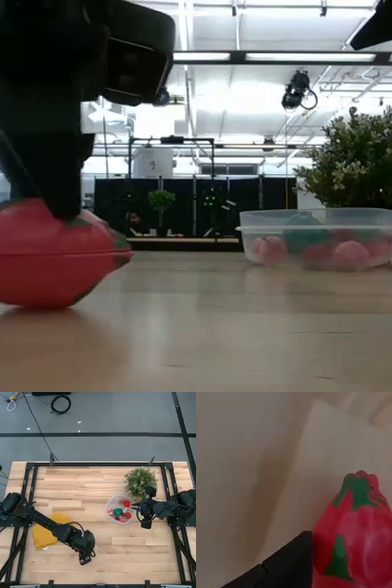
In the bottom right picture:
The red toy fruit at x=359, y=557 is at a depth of 3.5 inches.
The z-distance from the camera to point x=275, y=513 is 5.2 inches.
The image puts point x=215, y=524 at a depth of 5.0 inches.
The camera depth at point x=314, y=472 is 5.2 inches.
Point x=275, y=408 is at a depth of 5.0 inches.
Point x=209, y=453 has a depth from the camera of 4.9 inches.
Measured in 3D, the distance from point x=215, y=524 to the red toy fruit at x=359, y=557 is 2.8 inches.
